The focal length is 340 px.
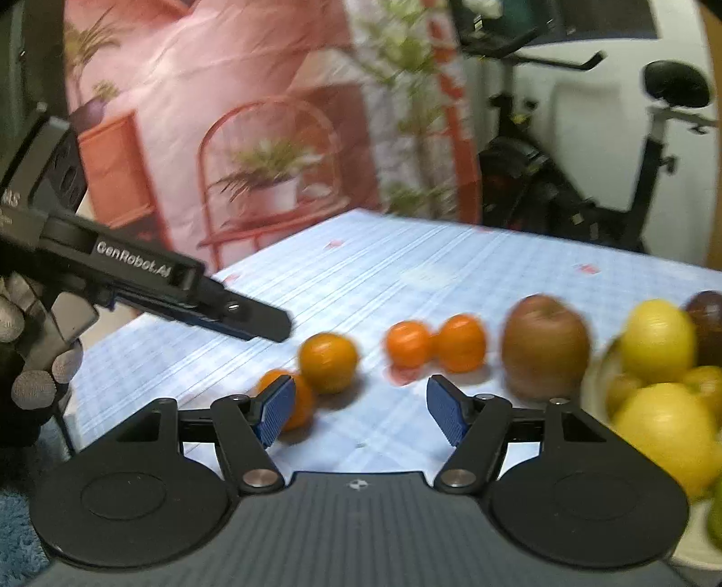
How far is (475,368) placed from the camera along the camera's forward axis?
0.690ft

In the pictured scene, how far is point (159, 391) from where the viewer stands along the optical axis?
0.25 metres

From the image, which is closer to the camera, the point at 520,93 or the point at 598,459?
the point at 598,459

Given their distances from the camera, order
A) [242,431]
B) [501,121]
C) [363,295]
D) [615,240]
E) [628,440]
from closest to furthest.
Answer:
[242,431]
[628,440]
[363,295]
[615,240]
[501,121]

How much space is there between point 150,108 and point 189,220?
0.34m

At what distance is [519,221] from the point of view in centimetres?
110.3

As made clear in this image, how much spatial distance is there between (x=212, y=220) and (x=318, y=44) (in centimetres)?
59.0

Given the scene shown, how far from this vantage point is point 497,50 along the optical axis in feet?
2.27

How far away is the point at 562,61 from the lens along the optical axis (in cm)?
81.3

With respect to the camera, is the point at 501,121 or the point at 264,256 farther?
the point at 501,121

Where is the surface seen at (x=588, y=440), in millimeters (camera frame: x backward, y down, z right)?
(-65, 36, 59)

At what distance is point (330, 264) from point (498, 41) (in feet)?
3.82

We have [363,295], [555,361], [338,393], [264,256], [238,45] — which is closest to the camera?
[555,361]

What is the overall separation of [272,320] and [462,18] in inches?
71.32

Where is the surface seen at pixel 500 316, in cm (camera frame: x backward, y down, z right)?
(-26.9, 1.5, 12.2)

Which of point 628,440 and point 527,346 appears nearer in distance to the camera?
point 628,440

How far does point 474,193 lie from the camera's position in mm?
1120

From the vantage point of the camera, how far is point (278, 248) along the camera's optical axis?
542mm

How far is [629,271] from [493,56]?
0.81 metres

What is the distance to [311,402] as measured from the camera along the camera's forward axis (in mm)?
204

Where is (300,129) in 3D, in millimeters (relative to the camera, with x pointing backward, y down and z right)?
(-849, -471, -158)

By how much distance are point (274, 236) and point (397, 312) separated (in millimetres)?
722

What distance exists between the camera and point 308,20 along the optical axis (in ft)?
2.32
